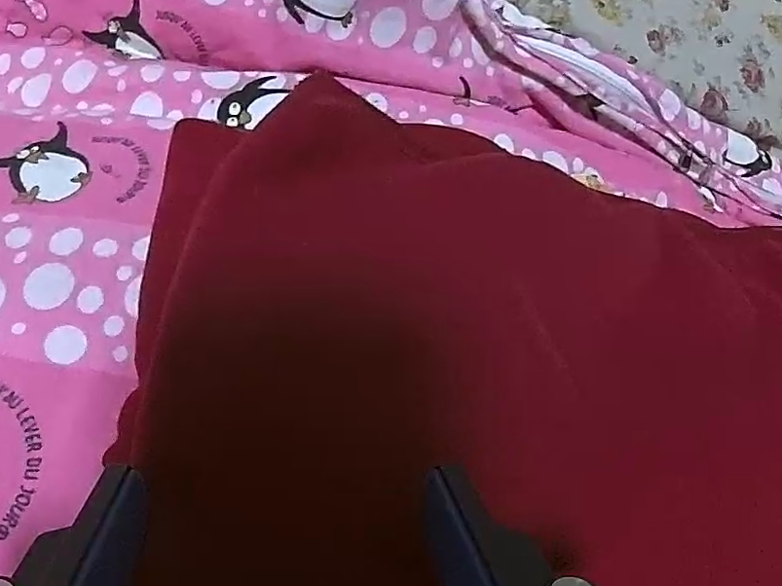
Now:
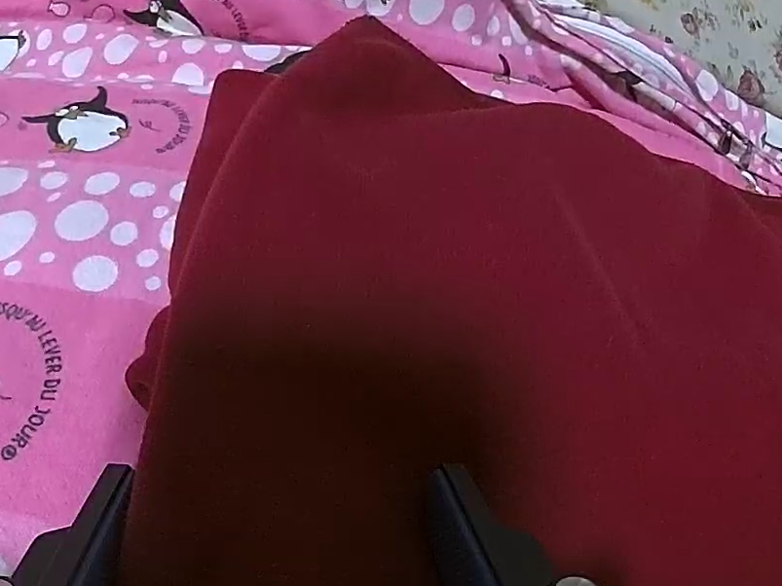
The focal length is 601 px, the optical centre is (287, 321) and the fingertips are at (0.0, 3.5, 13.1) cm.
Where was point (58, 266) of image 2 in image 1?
[30, 337]
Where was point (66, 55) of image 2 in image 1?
[25, 82]
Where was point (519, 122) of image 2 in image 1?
[468, 174]
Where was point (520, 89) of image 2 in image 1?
[479, 111]
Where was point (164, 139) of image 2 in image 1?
[124, 186]
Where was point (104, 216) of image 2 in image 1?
[70, 280]
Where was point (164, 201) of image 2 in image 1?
[127, 261]
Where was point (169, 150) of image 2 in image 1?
[130, 199]
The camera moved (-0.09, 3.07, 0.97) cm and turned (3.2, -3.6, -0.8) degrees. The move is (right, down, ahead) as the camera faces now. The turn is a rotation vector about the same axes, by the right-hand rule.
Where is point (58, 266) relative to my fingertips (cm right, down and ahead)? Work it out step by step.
Match in image 1: (30, 337)
Lens distortion: significant, but it mostly cancels in the depth
Without the rotation = (30, 337) rotated by (-3.2, 3.6, 0.8) degrees = (72, 367)
Parallax in y = 367 - 266 = 101 px
Pixels from centre = 367 - 321 = 46 px
Depth = (focal length × move down - pixels from centre × move ahead) / parallax = (601 × 3.07 - 46 × 0.97) / 101 = (1845.07 - 44.62) / 101 = 1800.45 / 101 = 17.8 cm
Right of the camera ≈ -7.2 cm
Down from the camera ≈ -1.7 cm
From the fingertips = (right, down, depth) - fingertips = (-7.2, -1.7, 17.8) - (0.0, 3.5, 13.1) = (-7.2, -5.2, 4.7) cm
Would the fingertips close on that exact spot? no
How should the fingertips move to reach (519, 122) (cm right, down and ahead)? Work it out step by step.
Match in image 1: (468, 174)
Lens distortion: too large to triangulate
Depth by eye ≈ 18.4 cm
Right of the camera ≈ 7.8 cm
Down from the camera ≈ -6.7 cm
From the fingertips = (right, down, depth) - fingertips = (7.8, -6.7, 18.4) - (0.0, 3.5, 13.1) = (7.8, -10.2, 5.3) cm
Would the fingertips close on that exact spot? no
